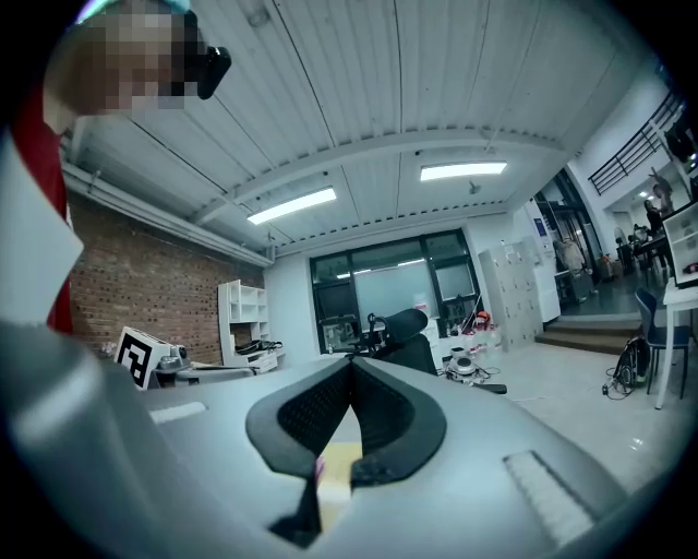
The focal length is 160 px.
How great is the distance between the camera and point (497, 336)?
6.654 feet

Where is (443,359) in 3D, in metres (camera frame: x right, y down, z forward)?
(1.671, 1.499, 2.552)

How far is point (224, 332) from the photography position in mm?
2164

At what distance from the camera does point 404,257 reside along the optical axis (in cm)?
341.0

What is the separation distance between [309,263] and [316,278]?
0.391m

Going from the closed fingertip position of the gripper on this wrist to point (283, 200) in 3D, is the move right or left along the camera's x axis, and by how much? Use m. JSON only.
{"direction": "left", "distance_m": 0.965}

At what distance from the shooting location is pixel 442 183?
218.3 cm

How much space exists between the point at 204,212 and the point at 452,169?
3236 mm

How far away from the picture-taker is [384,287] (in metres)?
3.354

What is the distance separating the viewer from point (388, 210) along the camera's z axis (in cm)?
282.1

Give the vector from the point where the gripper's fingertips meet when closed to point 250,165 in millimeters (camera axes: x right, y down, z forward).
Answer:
(-1109, -1291, 1350)

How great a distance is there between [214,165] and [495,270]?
4.172 meters

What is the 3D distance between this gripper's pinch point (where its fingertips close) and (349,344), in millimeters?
3269

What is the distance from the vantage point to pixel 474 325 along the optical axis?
2597 mm

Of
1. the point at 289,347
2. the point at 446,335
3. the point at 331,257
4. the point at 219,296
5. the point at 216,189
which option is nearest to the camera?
the point at 216,189

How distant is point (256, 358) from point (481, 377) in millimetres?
3174

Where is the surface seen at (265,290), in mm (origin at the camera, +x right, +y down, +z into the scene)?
(-1826, 308, 3292)

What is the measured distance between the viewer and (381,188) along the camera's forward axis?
2.237 m

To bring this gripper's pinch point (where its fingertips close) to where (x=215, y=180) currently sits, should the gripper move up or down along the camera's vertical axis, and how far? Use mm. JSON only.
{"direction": "up", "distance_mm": 1209}

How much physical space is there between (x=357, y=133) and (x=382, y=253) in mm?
2454

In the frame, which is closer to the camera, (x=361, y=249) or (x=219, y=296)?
(x=219, y=296)

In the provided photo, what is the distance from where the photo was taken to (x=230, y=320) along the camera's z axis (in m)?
2.208

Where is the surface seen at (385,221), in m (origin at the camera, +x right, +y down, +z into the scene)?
(0.700, -1.115, 3.165)

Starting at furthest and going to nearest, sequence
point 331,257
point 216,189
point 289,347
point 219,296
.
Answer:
point 331,257
point 289,347
point 219,296
point 216,189

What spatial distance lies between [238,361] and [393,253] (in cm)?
346.3

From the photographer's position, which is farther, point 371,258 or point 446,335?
point 371,258

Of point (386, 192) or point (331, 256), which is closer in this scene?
point (386, 192)
